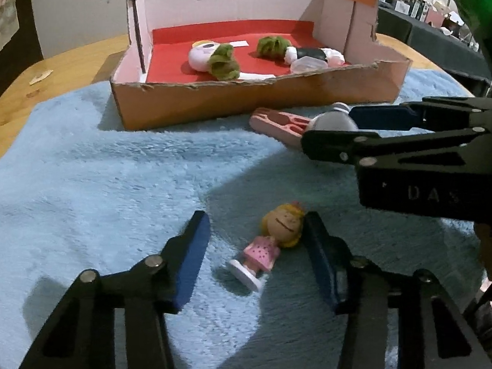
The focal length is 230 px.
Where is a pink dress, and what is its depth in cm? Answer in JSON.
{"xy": [262, 252], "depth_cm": 10.5}
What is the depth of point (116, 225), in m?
0.116
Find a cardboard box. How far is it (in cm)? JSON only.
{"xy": [171, 8], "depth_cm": 27.5}
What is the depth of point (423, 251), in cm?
11.3
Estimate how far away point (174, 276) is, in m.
0.069
